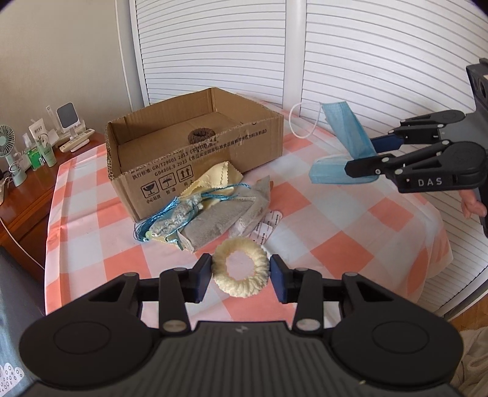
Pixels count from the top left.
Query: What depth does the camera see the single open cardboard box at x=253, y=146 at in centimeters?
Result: Close to 31.6 cm.
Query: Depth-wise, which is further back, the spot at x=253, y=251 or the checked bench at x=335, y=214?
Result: The more distant is the checked bench at x=335, y=214.
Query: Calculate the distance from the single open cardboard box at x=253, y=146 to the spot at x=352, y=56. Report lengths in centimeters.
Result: approx 33.2 cm
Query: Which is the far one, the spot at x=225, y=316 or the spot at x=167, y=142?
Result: The spot at x=167, y=142 sits farther back.
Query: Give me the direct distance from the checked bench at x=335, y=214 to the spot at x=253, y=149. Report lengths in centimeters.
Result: My estimate is 14.5 cm.
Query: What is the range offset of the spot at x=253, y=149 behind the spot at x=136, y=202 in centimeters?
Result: My estimate is 6.0 cm.
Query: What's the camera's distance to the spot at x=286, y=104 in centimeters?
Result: Estimated at 54.8 cm.
